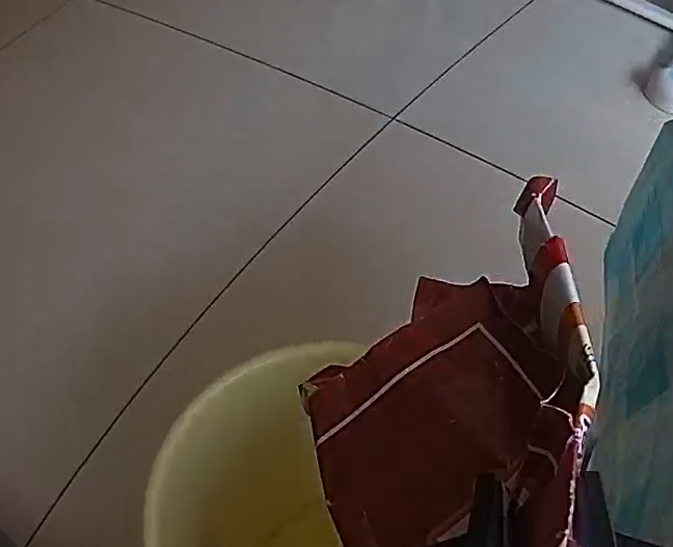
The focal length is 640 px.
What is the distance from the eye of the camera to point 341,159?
2.743 feet

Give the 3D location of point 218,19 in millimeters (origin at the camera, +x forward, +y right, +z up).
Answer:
(1058, -229, 440)

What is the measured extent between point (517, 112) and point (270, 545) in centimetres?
68.5

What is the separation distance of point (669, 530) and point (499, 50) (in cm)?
90.2

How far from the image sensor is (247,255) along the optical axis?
74.7 centimetres

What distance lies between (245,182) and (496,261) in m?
0.335

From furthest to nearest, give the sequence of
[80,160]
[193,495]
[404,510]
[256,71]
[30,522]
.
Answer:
[256,71] → [80,160] → [30,522] → [193,495] → [404,510]

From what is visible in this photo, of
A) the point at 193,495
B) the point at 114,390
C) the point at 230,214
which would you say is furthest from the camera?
the point at 230,214

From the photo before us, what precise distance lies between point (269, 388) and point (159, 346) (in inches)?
13.20

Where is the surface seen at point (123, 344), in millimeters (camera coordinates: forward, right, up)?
(687, -242, -72)

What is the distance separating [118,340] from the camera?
691 millimetres

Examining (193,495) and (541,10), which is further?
(541,10)

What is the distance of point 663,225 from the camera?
386 millimetres

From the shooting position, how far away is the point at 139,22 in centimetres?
107.1

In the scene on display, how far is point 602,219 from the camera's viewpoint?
0.767 m

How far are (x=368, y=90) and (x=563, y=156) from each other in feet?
0.986

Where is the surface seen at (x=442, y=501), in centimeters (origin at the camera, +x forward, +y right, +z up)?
(12.2, 2.0, -4.6)

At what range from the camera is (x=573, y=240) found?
74.7 cm

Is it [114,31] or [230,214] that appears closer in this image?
[230,214]

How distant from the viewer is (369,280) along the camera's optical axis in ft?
2.365

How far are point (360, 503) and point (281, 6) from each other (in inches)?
42.53

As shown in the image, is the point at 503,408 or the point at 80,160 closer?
the point at 503,408

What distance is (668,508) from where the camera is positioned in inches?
9.59
